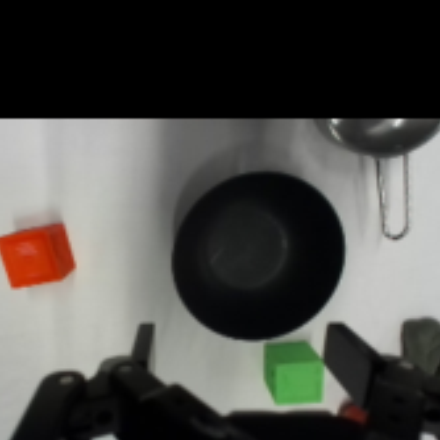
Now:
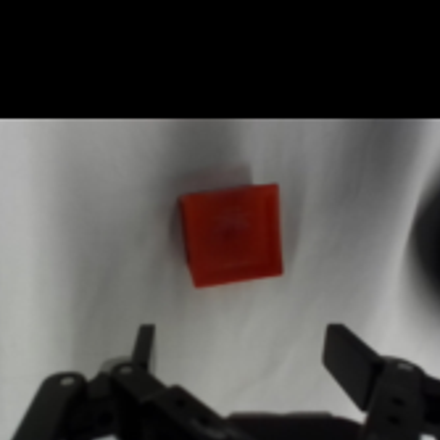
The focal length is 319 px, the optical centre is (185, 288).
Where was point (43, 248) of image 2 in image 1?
out of view
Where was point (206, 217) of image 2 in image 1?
[12, 249]
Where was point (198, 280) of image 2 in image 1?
[15, 284]
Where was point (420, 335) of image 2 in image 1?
hidden
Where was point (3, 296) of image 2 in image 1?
out of view
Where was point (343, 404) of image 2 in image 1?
hidden
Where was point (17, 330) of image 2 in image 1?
out of view
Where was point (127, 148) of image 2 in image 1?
out of view
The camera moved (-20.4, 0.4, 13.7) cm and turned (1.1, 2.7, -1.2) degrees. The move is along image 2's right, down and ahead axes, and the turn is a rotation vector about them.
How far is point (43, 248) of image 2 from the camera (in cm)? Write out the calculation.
In image 1: out of view, so can't triangulate
Estimated depth ≈ 23.1 cm
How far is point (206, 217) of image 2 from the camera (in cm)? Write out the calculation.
In image 1: (12, 249)
Lens distortion: small
Without the rotation = (12, 249) rotated by (-1.1, -2.7, 1.2) degrees = (-7, 250)
Parallax in x = -7 - 206 = -213 px
Pixels from centre = -7 - 185 = -192 px
Depth = (focal length × move right - pixels from centre × move ahead) / parallax = (319 × (-20.4) - (-192) × 13.7) / (-213) = (-6507.6 - (-2630.4)) / (-213) = -3877.2 / (-213) = 18.2 cm
